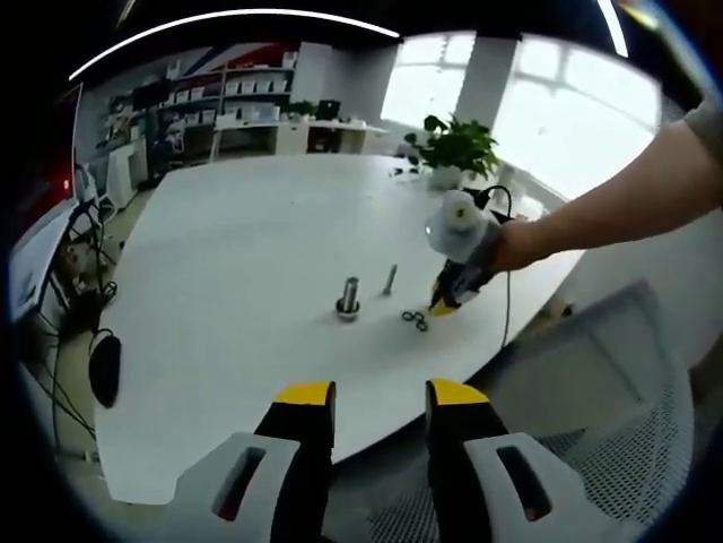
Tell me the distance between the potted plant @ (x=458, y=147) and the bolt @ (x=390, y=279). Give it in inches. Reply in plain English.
The segment joining the potted plant @ (x=458, y=147) and the bolt @ (x=390, y=279) has a length of 30.9 inches.
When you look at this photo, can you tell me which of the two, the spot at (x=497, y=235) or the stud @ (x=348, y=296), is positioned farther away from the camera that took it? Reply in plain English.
Between the stud @ (x=348, y=296) and the spot at (x=497, y=235), the one that lies farther from the camera is the stud @ (x=348, y=296).
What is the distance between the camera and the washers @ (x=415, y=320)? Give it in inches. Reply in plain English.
The z-distance from the camera to the washers @ (x=415, y=320) is 14.8 inches.
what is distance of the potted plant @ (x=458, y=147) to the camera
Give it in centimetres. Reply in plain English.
The potted plant @ (x=458, y=147) lies at roughly 85.6 centimetres from the camera.
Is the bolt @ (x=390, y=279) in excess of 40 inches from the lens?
No.
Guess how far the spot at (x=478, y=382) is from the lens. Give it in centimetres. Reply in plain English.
Looking through the camera, the spot at (x=478, y=382) is about 30.6 centimetres away.
